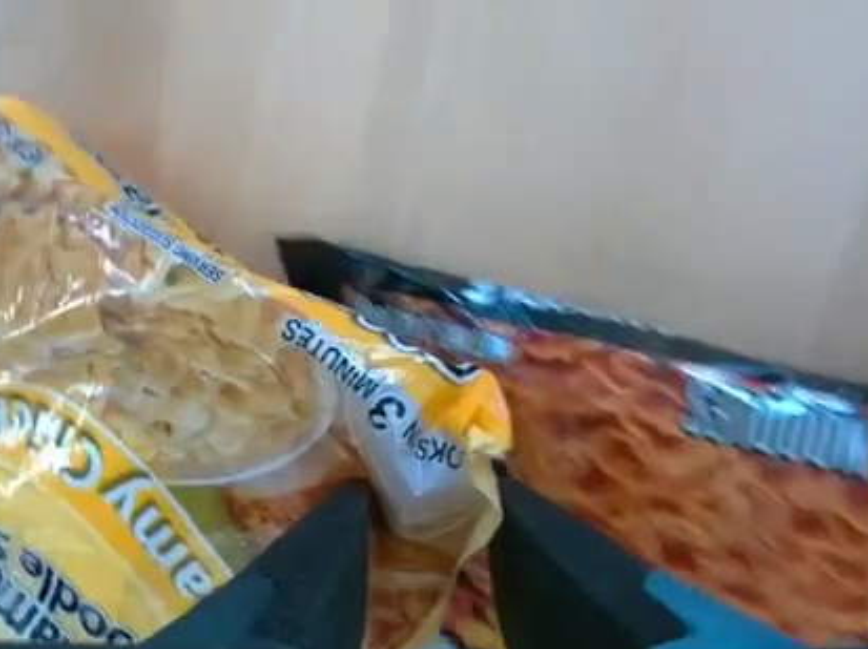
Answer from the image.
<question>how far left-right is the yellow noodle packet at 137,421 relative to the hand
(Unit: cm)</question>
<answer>4.5 to the left</answer>
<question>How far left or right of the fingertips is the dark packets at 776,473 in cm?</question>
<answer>5.8 to the right</answer>
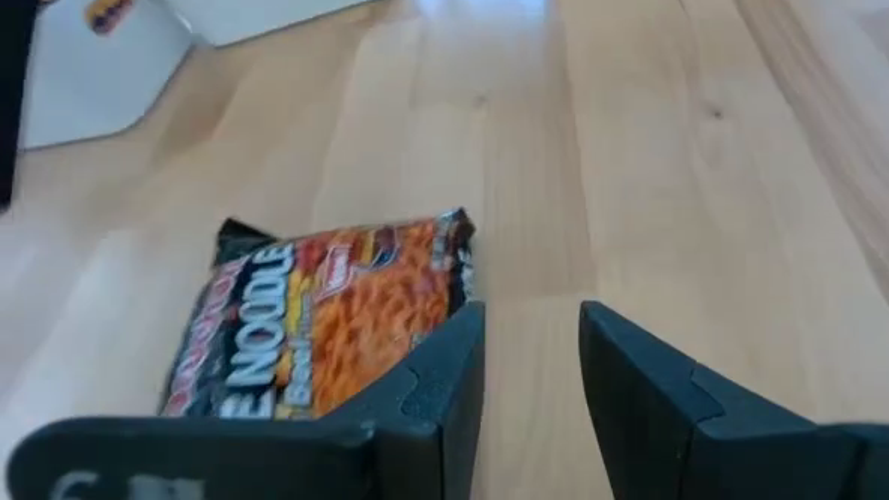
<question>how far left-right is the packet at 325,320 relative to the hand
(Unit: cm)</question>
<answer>6.6 to the left</answer>
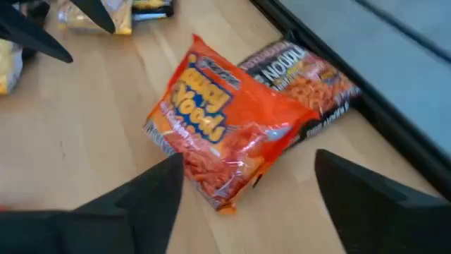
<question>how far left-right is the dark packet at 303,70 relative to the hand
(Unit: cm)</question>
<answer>6.7 to the right</answer>
